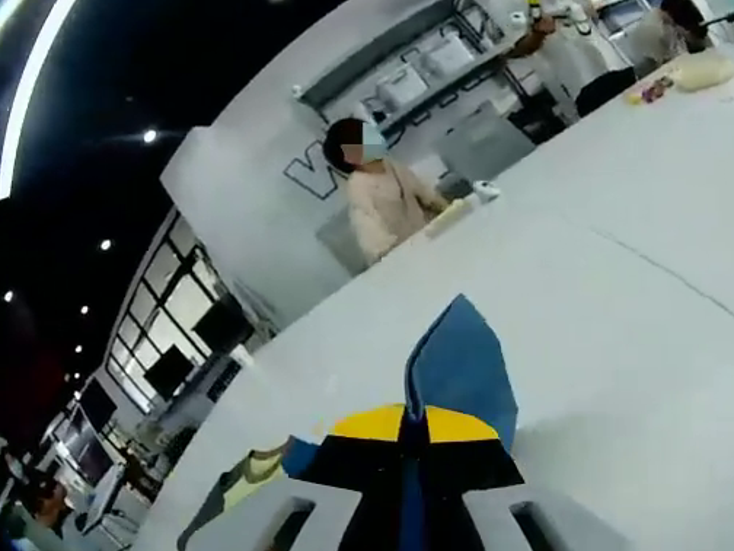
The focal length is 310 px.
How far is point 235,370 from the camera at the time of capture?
250.3 centimetres

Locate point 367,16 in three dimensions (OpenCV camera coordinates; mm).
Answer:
(-69, -2358, 2083)

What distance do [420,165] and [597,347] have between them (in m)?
2.480

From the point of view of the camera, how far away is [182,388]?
265.4 centimetres

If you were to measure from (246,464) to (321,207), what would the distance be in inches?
101.39

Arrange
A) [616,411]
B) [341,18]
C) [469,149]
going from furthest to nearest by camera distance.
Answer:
[341,18] → [469,149] → [616,411]

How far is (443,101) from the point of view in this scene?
226.1cm

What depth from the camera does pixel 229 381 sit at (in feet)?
7.864

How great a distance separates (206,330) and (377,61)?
372.1 centimetres

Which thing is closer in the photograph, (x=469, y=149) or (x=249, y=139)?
(x=469, y=149)

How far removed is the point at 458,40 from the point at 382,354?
2235 mm

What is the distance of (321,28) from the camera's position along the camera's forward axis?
7.088ft

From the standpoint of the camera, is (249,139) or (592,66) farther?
(249,139)

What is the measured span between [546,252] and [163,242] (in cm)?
472.2

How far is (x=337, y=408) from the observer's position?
1.367 feet

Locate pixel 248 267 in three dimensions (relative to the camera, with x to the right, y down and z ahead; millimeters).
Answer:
(-1180, -72, 2897)

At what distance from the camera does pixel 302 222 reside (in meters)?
2.826

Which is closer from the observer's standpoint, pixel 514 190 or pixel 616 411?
pixel 616 411

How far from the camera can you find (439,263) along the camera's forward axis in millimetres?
622

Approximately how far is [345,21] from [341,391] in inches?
118.73

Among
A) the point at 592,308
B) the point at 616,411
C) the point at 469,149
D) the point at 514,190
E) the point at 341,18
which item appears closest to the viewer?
the point at 616,411

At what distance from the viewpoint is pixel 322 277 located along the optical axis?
2909 millimetres

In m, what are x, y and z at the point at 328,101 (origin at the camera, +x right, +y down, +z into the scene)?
(-0.370, -1.508, 2.366)
